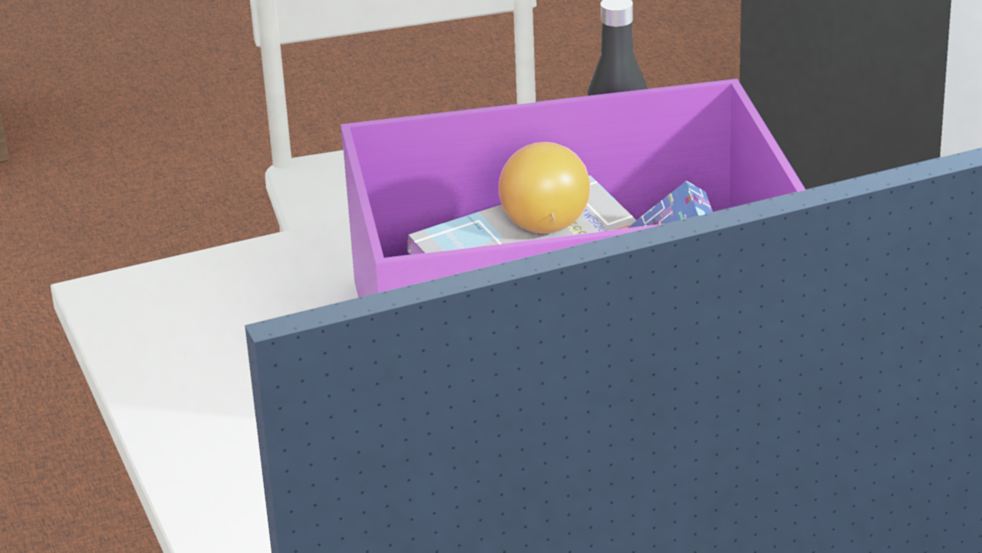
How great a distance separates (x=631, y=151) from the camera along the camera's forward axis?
2.124 metres

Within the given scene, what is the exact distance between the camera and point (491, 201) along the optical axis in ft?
6.974

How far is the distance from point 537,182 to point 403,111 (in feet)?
8.296

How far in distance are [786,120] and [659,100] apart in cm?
201.7

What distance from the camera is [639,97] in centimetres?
209.6

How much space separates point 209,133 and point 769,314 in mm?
3170

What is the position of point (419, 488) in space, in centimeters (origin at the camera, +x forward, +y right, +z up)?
(132.0, -4.3, -12.6)

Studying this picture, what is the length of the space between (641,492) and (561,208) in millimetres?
621

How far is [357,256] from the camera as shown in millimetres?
2066

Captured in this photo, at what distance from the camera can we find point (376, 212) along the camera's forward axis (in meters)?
2.110

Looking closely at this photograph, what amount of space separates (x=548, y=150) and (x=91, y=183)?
7.964 ft

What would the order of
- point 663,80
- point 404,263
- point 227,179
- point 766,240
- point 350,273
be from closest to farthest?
1. point 766,240
2. point 404,263
3. point 350,273
4. point 227,179
5. point 663,80

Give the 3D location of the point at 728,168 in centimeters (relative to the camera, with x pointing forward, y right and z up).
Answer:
(215.2, 23.0, 10.5)

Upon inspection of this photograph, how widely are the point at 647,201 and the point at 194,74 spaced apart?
2.650m

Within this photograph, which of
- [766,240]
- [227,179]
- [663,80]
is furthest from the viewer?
[663,80]

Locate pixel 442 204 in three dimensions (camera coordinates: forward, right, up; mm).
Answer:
(2118, -47, 69)

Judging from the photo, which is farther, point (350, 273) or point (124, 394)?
point (350, 273)

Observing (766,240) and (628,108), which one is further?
(628,108)

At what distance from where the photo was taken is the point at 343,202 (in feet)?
10.544

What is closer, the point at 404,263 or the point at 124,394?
the point at 404,263

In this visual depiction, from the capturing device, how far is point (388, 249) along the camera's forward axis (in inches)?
83.97

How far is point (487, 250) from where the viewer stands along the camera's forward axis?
1.856 metres

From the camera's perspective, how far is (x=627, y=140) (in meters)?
2.117
